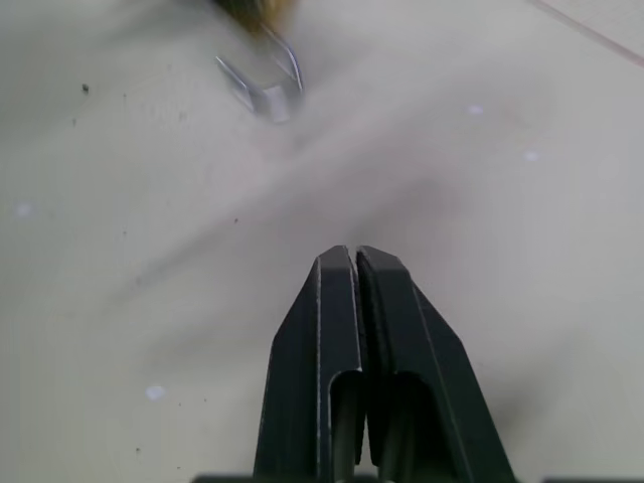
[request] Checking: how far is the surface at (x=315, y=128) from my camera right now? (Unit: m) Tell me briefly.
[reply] I'd say 0.187 m.
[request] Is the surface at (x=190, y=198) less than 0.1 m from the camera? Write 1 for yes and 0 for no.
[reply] 0
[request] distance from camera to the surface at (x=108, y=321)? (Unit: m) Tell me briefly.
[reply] Roughly 0.145 m from the viewpoint.
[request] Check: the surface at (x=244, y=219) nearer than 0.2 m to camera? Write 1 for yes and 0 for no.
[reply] 1
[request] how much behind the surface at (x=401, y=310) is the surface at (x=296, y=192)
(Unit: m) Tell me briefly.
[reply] It's 0.102 m deeper.
